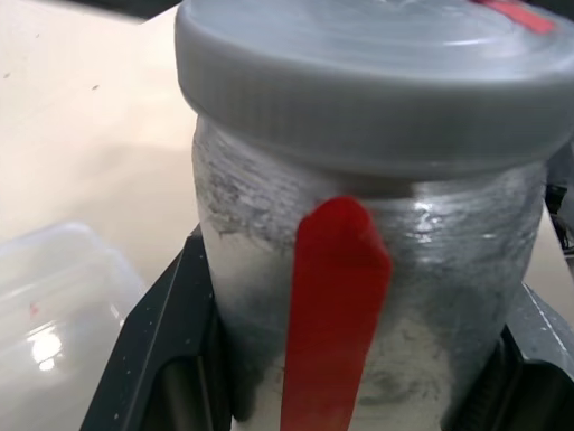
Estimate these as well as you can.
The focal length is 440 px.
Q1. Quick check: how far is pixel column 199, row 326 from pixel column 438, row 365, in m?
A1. 0.033 m

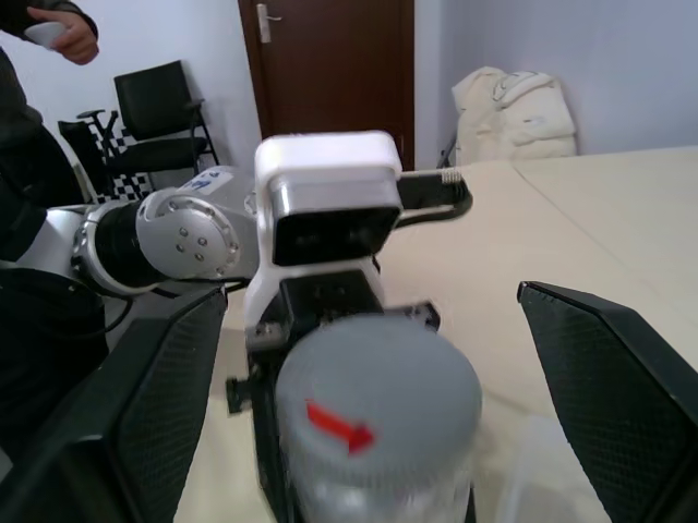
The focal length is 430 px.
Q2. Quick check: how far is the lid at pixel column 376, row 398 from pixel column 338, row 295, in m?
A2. 0.070 m

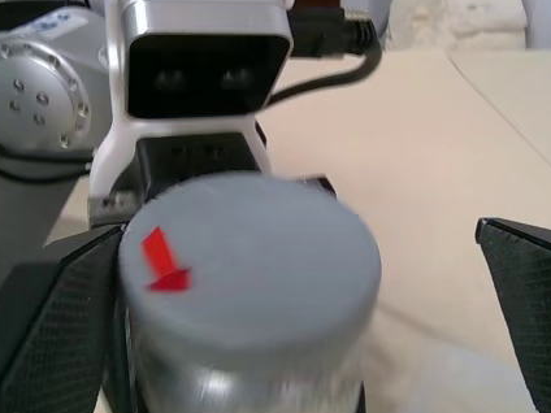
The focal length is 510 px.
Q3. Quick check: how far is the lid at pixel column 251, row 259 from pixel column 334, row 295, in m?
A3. 0.016 m

